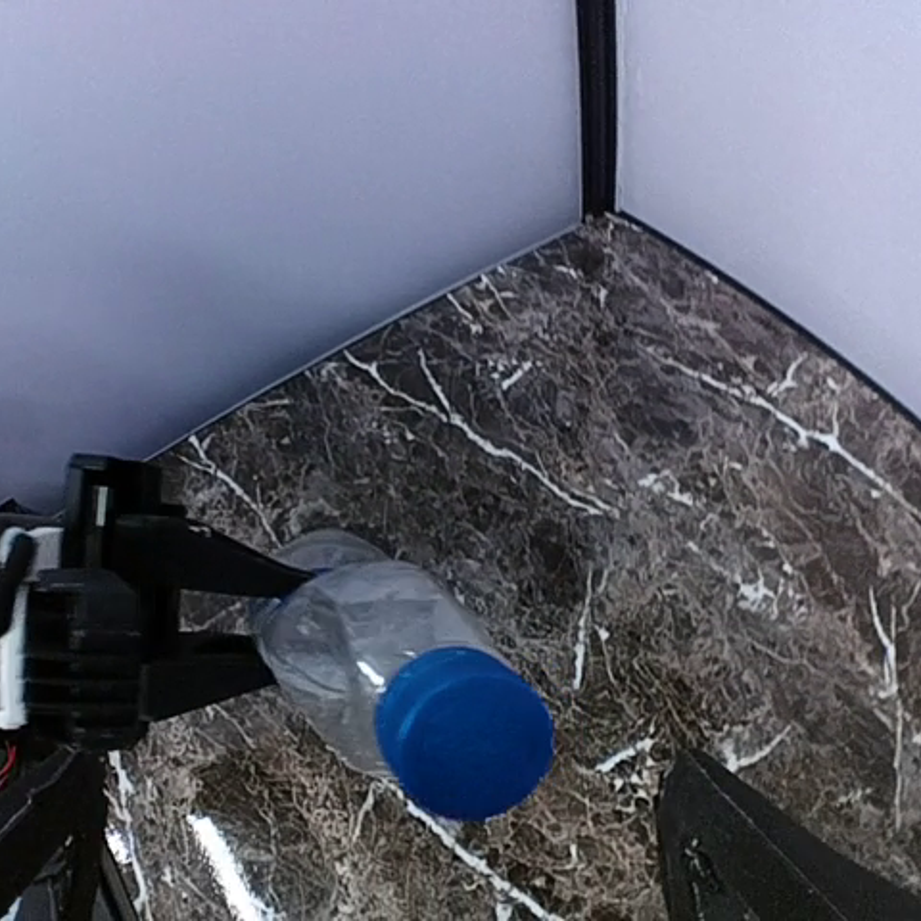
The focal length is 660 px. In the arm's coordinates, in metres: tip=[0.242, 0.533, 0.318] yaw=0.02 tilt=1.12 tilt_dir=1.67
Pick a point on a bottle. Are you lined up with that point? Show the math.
Bottle: pixel (392, 699)
Spot straight below the gripper: (473, 872)
Error right in the picture ≈ 0.000 m
Error up in the picture ≈ 0.020 m
Picture right, in the arm's axes = (cos(yaw), sin(yaw)) = (cos(0.02), sin(0.02)) = (1.000, 0.020)
Picture up, in the arm's axes = (-sin(yaw), cos(yaw)) = (-0.020, 1.000)
Move = error right × picture right + error up × picture up = 0.000 × (1.000, 0.020) + 0.020 × (-0.020, 1.000) = (0.000, 0.020) m
New position = tip + move = (0.242, 0.533) + (0.000, 0.020) = (0.242, 0.553) m
Length of the move = √(0.000² + 0.020²) = 0.02000 m
Lined up (within 0.02 m)? 0.02000 ≥ 0.02, so no
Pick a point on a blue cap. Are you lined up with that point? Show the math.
Blue cap: pixel (465, 728)
Spot straight below the gripper: (473, 872)
Error right in the picture ≈ 0.013 m
Error up in the picture ≈ 0.014 m
Picture right, in the arm's axes = (cos(yaw), sin(yaw)) = (cos(0.02), sin(0.02)) = (1.000, 0.020)
Picture up, in the arm's axes = (-sin(yaw), cos(yaw)) = (-0.020, 1.000)
Move = error right × picture right + error up × picture up = 0.013 × (1.000, 0.020) + 0.014 × (-0.020, 1.000) = (0.013, 0.014) m
New position = tip + move = (0.242, 0.533) + (0.013, 0.014) = (0.255, 0.547) m
Length of the move = √(0.013² + 0.014²) = 0.019 m
Lined up (within 0.02 m)? 0.019 < 0.02, so yes
